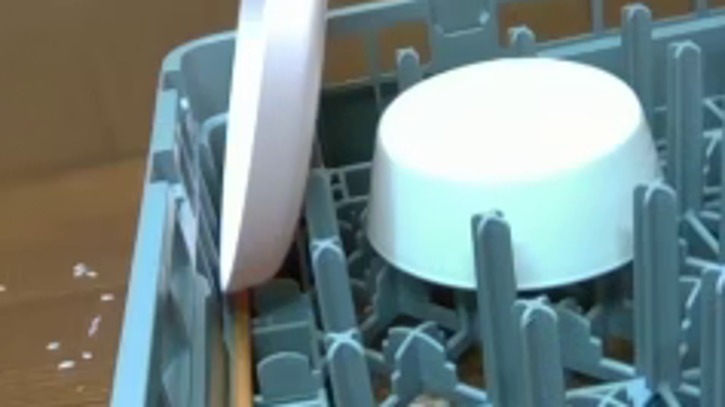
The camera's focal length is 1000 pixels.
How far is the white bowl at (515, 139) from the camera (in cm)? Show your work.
Physical span: about 10.0 cm
Edges: (373, 167), (654, 179)
Apparent span = sqrt((654 - 373)^2 + (179 - 167)^2) = 281 px
Distance = focal length * physical span / apparent span = 1000 * 10.0 / 281 = 35.6 cm
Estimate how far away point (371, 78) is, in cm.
50.9
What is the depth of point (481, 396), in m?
0.357
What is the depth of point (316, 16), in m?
0.335
